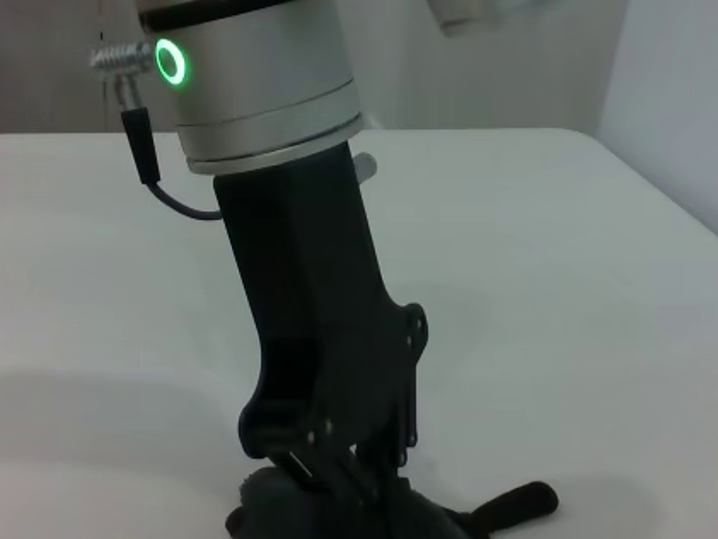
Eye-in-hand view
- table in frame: Y
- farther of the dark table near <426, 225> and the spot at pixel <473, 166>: no dark table in view
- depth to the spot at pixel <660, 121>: 76.1 centimeters
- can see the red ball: N
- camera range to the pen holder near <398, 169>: pen holder not visible
